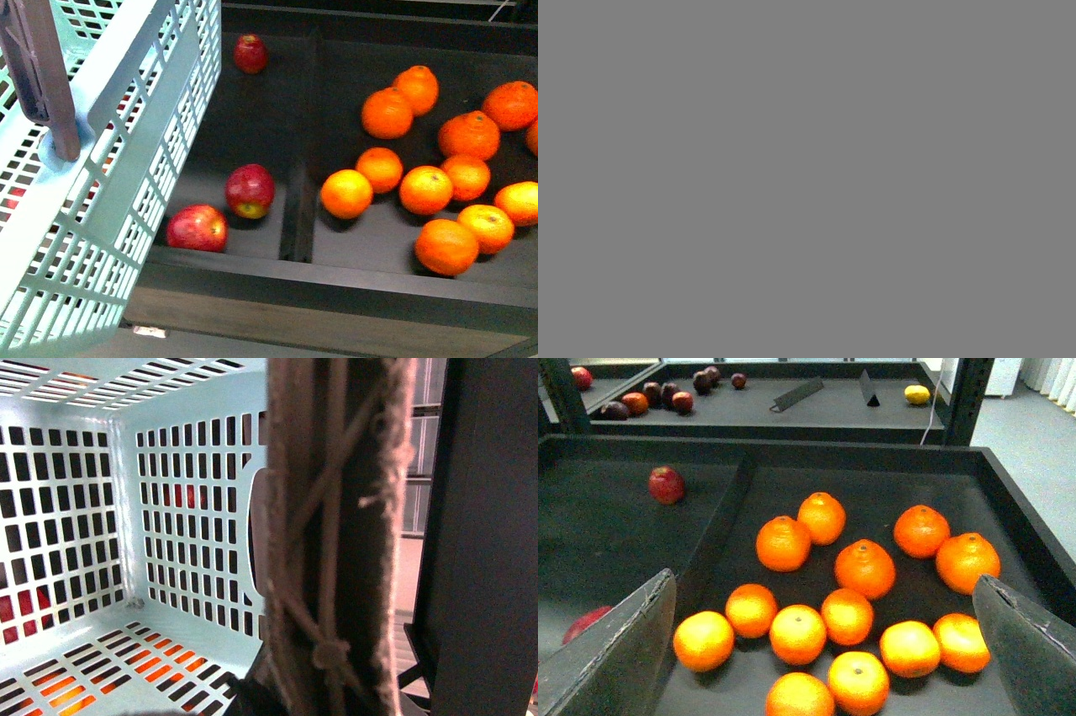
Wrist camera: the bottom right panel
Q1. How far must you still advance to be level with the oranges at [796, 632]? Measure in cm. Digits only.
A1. 25.2

